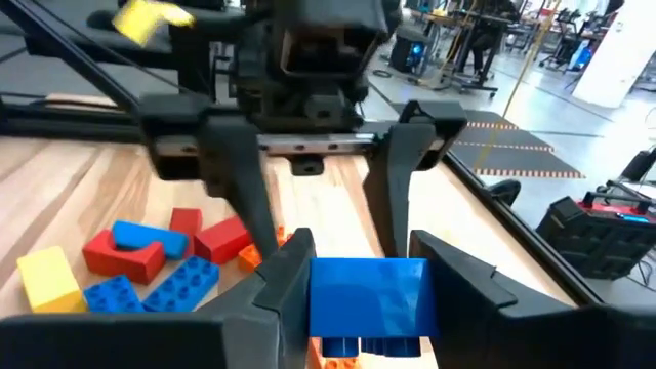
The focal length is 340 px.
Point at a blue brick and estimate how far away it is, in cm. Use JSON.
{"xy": [135, 236], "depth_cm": 32.9}
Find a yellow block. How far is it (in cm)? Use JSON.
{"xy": [55, 296], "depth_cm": 25.6}
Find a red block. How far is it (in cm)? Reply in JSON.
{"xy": [139, 262], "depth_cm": 29.6}
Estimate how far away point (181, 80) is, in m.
0.85
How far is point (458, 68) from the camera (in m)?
4.88
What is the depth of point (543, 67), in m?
5.70
